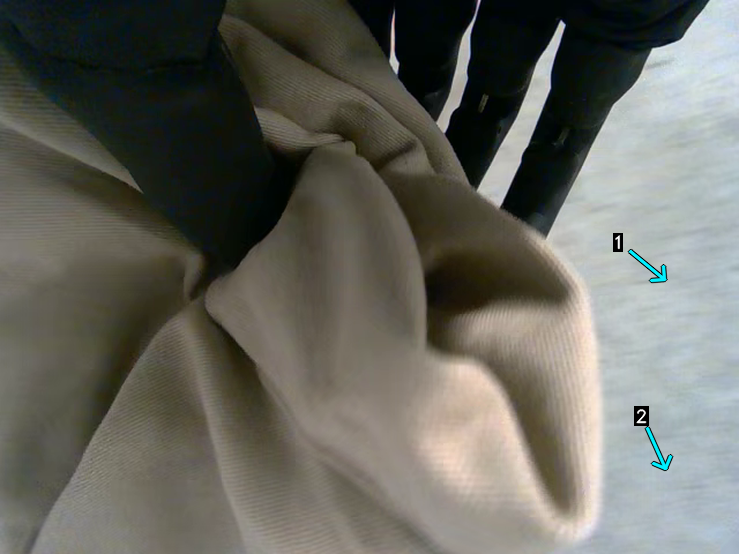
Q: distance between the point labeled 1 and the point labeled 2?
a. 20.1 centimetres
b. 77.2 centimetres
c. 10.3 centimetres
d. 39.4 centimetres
a
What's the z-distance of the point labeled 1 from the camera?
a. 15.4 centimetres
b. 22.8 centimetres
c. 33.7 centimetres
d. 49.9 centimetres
d
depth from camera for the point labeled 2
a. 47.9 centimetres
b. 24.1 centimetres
a
